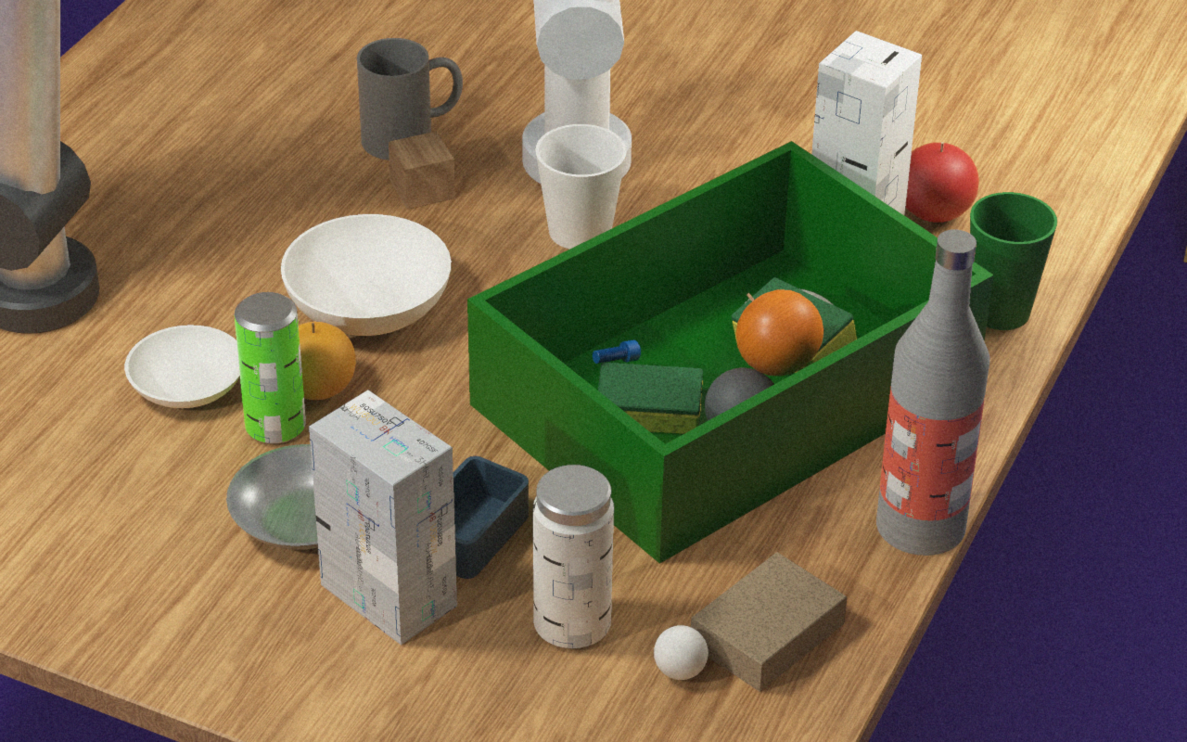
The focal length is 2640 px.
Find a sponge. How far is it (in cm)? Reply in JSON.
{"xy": [655, 394], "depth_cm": 231.4}
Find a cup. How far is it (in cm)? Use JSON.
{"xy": [1012, 252], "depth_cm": 236.9}
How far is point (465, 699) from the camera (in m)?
2.08
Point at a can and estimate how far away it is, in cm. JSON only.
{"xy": [270, 367], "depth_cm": 224.5}
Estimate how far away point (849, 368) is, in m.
2.23
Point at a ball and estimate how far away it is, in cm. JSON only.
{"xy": [681, 652], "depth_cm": 206.9}
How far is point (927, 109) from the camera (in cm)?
271.4
